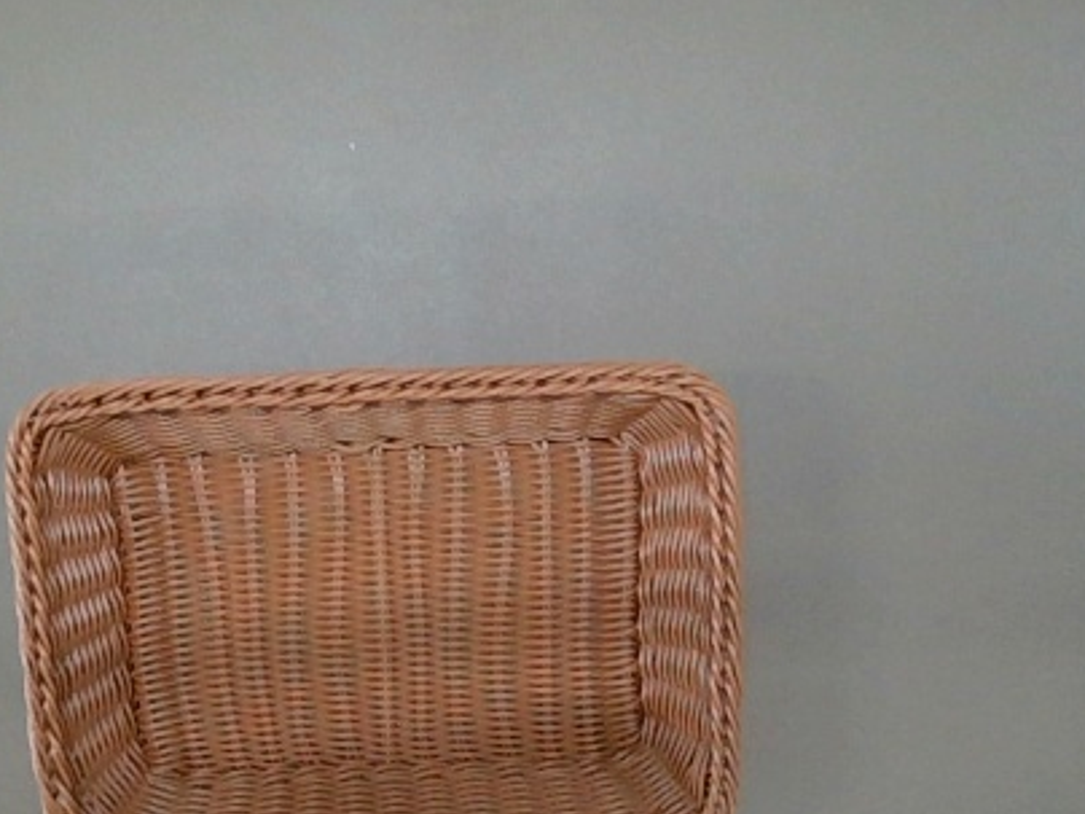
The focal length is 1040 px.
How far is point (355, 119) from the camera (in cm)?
52.0
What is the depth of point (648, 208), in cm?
52.6
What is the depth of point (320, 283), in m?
0.531
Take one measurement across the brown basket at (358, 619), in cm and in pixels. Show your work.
True size ≈ 33.8 cm
Edges: (23, 629), (737, 612)
Apparent size = √((737 − 23)² + (629 − 612)²) = 714 px
